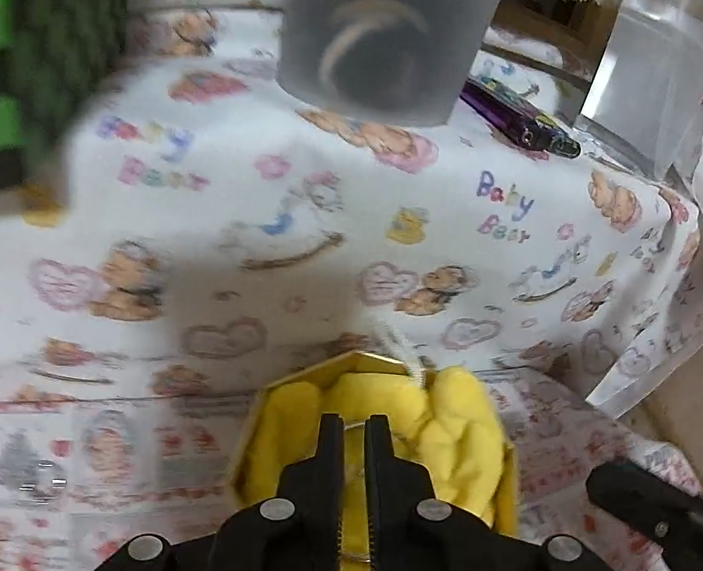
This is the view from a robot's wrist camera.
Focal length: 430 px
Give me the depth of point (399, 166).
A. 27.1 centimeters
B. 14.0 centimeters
B

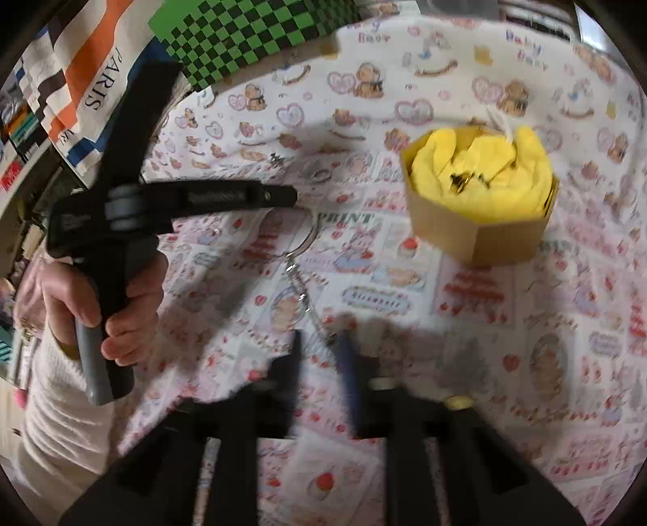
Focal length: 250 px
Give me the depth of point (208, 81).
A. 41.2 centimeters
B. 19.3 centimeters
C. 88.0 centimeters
B

